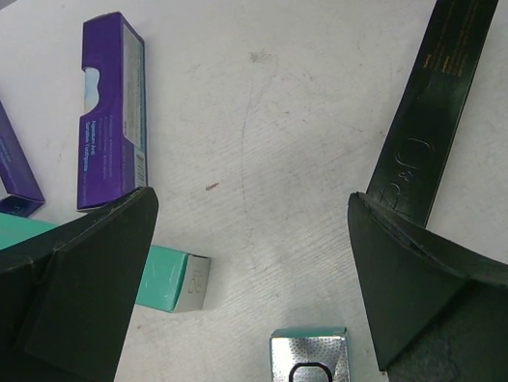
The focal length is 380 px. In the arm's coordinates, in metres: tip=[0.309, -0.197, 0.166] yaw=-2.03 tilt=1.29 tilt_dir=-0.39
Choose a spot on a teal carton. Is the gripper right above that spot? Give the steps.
Teal carton: at (174, 279)
Where the gripper would land: (304, 255)
Error right in the picture ≈ -0.081 m
Error up in the picture ≈ -0.021 m
Picture right, in the arm's axes = (cos(yaw), sin(yaw)) = (cos(-2.03), sin(-2.03)) = (-0.443, -0.896)
Picture up, in the arm's axes = (-sin(yaw), cos(yaw)) = (0.896, -0.443)
Move = error right × picture right + error up × picture up = -0.081 × (-0.443, -0.896) + (-0.021) × (0.896, -0.443) = (0.017, 0.082) m
Goal = tip + move = (0.309, -0.197) + (0.017, 0.082) = (0.326, -0.115) m
Length of the move = √(0.017² + 0.082²) = 0.084 m
Lined up (within 0.02 m)? 0.084 ≥ 0.02, so no
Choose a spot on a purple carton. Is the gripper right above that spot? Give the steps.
Purple carton: at (112, 125)
Where the gripper would land: (304, 255)
Error right in the picture ≈ -0.147 m
Error up in the picture ≈ 0.099 m
Picture right, in the arm's axes = (cos(yaw), sin(yaw)) = (cos(-2.03), sin(-2.03)) = (-0.443, -0.896)
Picture up, in the arm's axes = (-sin(yaw), cos(yaw)) = (0.896, -0.443)
Move = error right × picture right + error up × picture up = -0.147 × (-0.443, -0.896) + 0.099 × (0.896, -0.443) = (0.154, 0.088) m
Goal = tip + move = (0.309, -0.197) + (0.154, 0.088) = (0.463, -0.109) m
Length of the move = √(0.154² + 0.088²) = 0.177 m
Lined up (within 0.02 m)? 0.177 ≥ 0.02, so no
